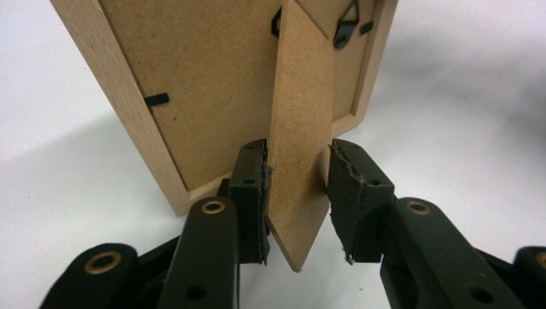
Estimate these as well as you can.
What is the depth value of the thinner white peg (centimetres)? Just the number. thinner white peg not found
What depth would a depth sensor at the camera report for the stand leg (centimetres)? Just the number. 8.6
